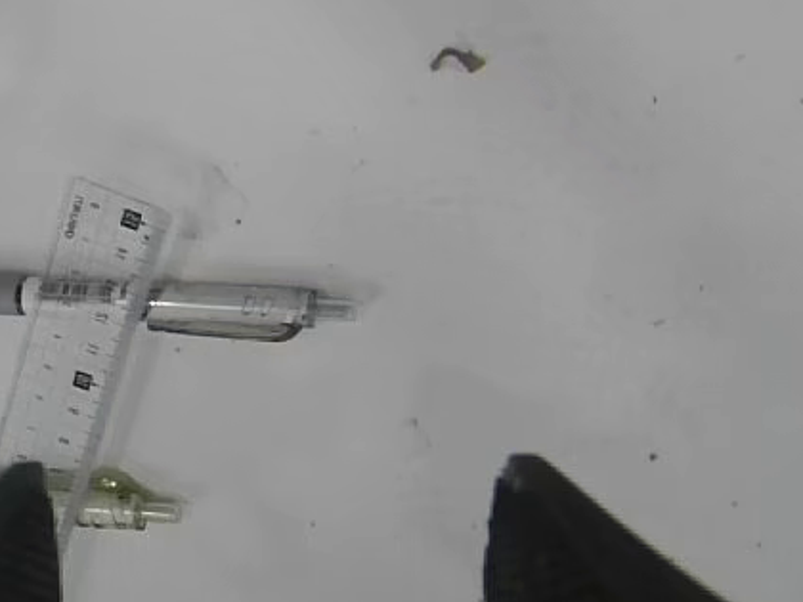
### Estimate how far the silver pen at <209, 310> sits to the left or right of the gripper tips. Use a full sentence.
For the fingers to line up with the silver pen at <209, 310>, the hand should shift 0.5 inches to the left.

### My fingers vs the ruler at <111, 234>: how far apart, left to right? Use a full sentence.
I need to move sideways to line up with the ruler, and the move is 1.6 inches to the left.

### How far forward along the gripper's axis does the silver pen at <209, 310> sit relative to the gripper's fingertips? Use a full sentence.
Along the tool axis, the silver pen at <209, 310> sits beyond the tool tip by 5.3 inches.

### The ruler is how far from the camera? Use a full sentence.
Looking through the camera, the ruler is about 10.5 inches away.

